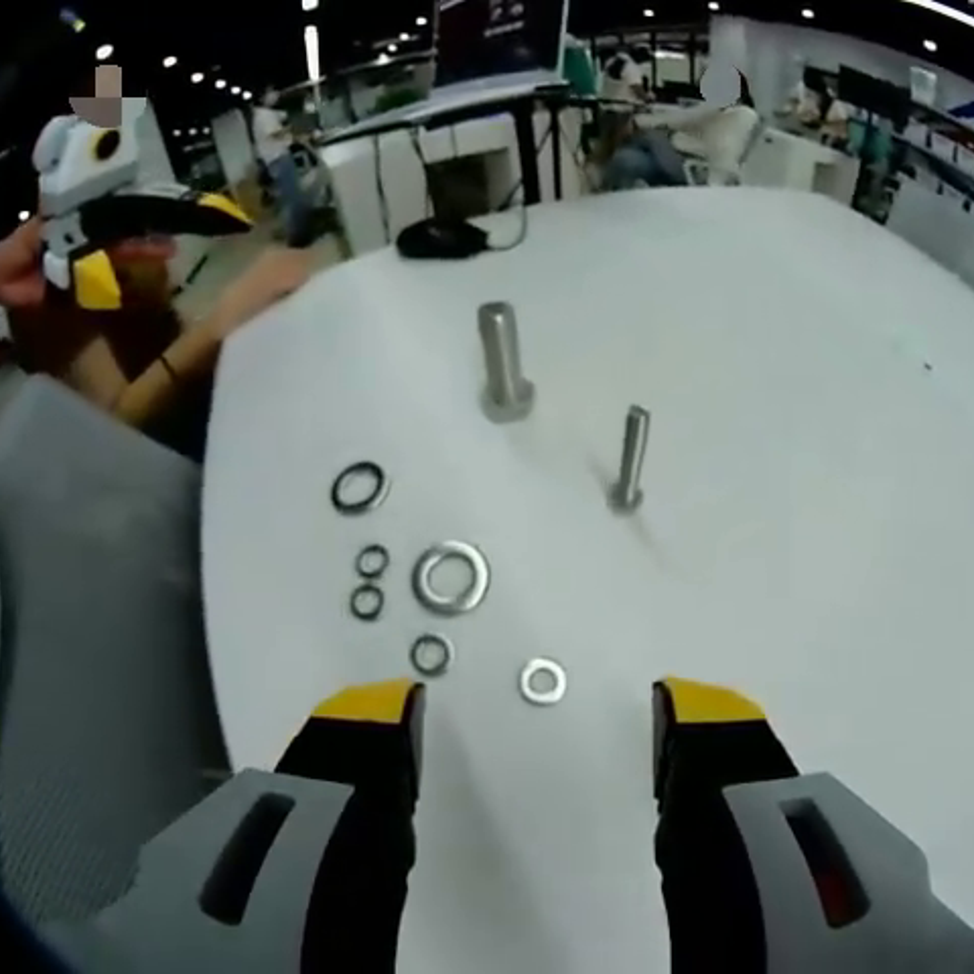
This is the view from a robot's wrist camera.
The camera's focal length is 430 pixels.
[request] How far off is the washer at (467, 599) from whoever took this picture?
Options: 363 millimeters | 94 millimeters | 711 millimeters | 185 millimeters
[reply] 185 millimeters
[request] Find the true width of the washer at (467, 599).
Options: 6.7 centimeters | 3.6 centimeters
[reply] 3.6 centimeters
